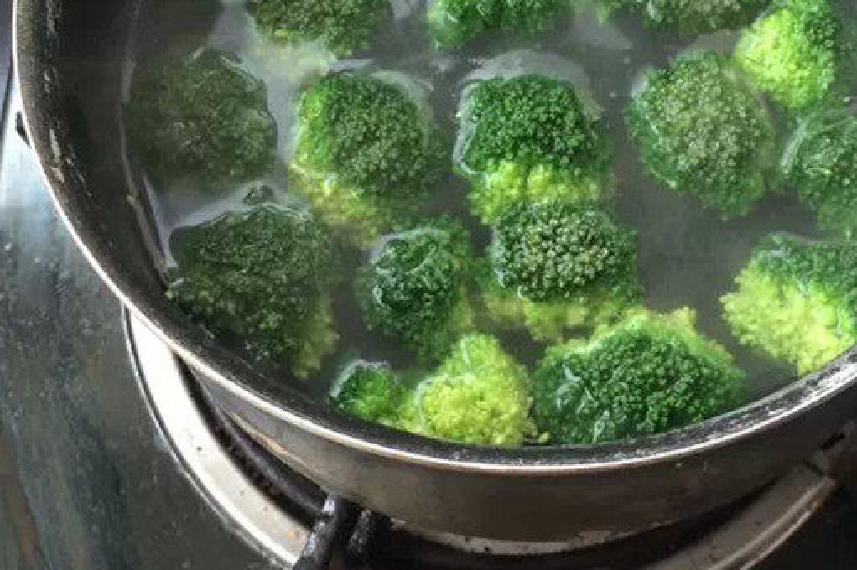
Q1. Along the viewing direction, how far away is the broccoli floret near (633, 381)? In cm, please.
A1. Looking through the camera, the broccoli floret near (633, 381) is about 41.4 cm away.

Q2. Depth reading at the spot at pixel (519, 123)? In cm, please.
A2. Relative to the camera, the spot at pixel (519, 123) sits at a depth of 44.0 cm.

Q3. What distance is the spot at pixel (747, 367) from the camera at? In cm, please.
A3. Relative to the camera, the spot at pixel (747, 367) sits at a depth of 43.4 cm.

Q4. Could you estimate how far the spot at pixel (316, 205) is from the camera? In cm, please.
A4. In this image, the depth of the spot at pixel (316, 205) is roughly 44.2 cm.

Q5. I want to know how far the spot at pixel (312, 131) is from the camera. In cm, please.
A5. Seen from the camera, the spot at pixel (312, 131) lies at a depth of 44.4 cm.

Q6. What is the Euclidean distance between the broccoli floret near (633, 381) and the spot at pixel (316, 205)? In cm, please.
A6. The vector from the broccoli floret near (633, 381) to the spot at pixel (316, 205) has a length of 8.7 cm.

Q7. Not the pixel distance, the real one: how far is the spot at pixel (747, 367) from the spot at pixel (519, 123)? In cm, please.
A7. The distance of the spot at pixel (747, 367) from the spot at pixel (519, 123) is about 7.8 cm.

